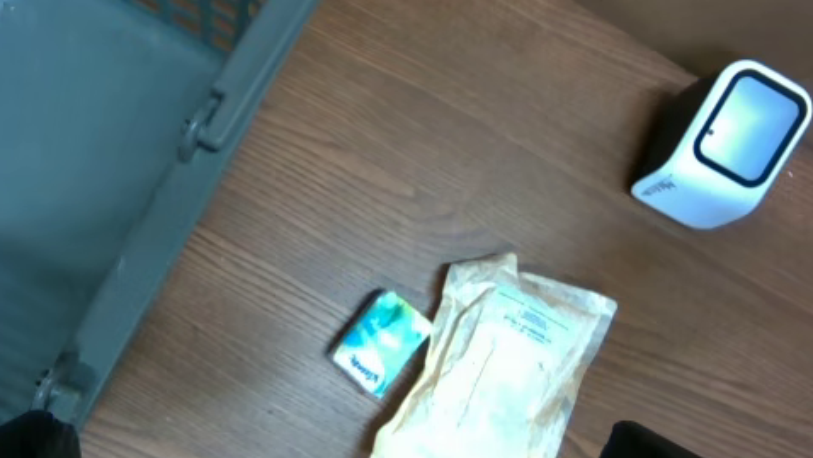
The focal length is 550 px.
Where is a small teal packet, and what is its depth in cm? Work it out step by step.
Position in the image: (388, 332)
Opposite edges: (352, 379), (410, 305)
Size in the image = √((410 - 352)² + (379 - 305)²) = 94 px
Actual size ≈ 7.4 cm
Depth = focal length · actual size / size in the image = 550 · 7.4 / 94 = 43.3 cm
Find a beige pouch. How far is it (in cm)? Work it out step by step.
Position in the image: (468, 443)
Opposite edges: (423, 370), (565, 423)
Size in the image = √((565 - 423)² + (423 - 370)²) = 152 px
Actual size ≈ 12.5 cm
Depth = focal length · actual size / size in the image = 550 · 12.5 / 152 = 45.2 cm
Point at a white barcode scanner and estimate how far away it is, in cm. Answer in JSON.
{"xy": [732, 126], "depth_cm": 45.9}
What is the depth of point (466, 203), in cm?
49.6
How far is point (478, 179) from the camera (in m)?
0.501
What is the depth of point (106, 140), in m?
0.431
